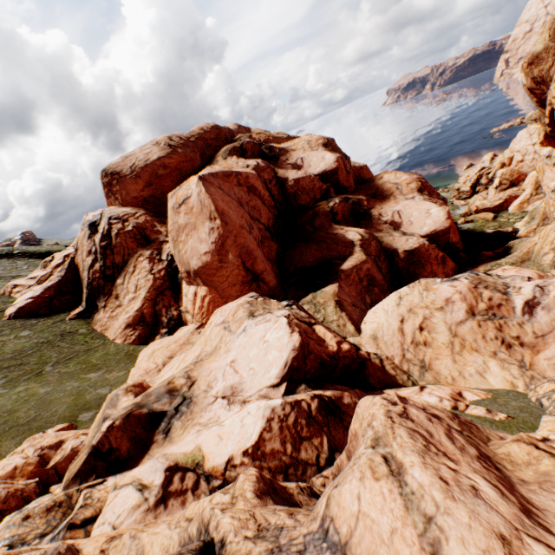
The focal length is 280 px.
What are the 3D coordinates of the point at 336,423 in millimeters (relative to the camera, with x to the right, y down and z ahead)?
(2085, 5204, 9883)

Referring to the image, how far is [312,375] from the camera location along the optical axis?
12.2 metres

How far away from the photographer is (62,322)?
1212 inches

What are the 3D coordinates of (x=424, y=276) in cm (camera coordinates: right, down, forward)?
(1529, -14, 2886)

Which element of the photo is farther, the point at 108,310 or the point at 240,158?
the point at 240,158

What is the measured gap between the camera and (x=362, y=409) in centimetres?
482

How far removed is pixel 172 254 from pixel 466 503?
30195 millimetres

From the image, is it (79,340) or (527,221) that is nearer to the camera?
(79,340)

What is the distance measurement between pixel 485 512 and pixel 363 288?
22.6 m

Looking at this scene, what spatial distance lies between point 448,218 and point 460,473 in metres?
34.3

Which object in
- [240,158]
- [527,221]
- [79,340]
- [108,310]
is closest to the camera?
[79,340]

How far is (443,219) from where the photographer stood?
31047 millimetres

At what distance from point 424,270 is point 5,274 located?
234 feet

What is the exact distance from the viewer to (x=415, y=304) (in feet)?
51.7

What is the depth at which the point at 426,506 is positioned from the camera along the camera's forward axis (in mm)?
2482

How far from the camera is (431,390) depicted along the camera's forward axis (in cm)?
1159

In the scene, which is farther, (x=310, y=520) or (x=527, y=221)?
(x=527, y=221)

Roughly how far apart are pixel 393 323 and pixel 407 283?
15.2 meters

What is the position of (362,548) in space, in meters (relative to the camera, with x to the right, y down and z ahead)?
(0.76, 2.45, 2.51)

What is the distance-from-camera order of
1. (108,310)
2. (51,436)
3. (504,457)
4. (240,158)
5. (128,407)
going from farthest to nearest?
(240,158) → (108,310) → (51,436) → (128,407) → (504,457)

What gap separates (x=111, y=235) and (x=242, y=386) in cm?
2676

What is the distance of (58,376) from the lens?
22.4 m

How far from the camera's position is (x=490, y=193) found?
50.5m
